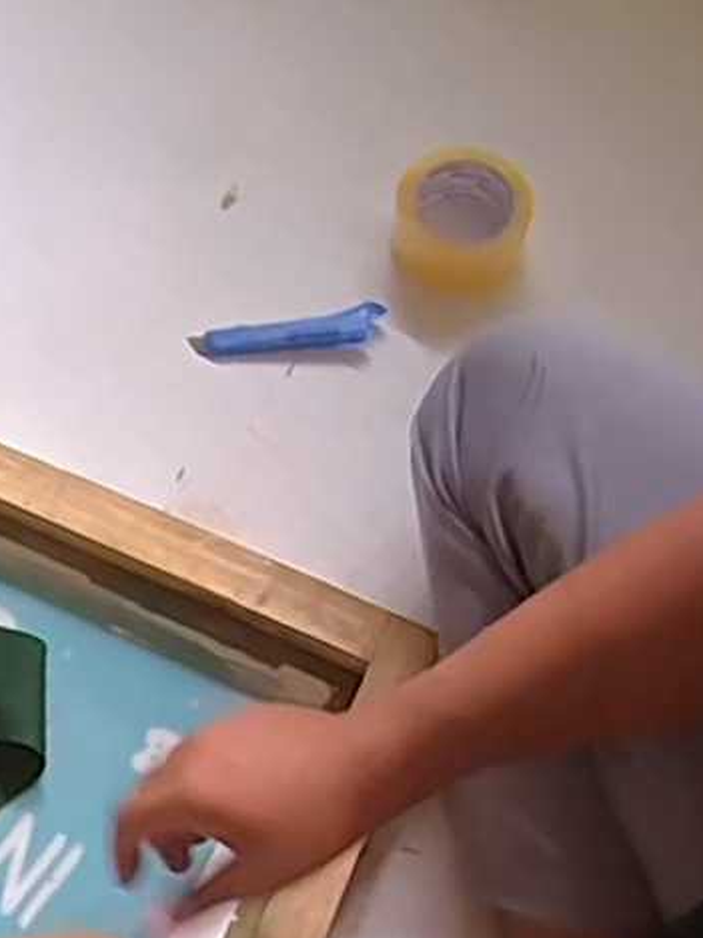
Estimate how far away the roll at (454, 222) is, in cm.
86.4
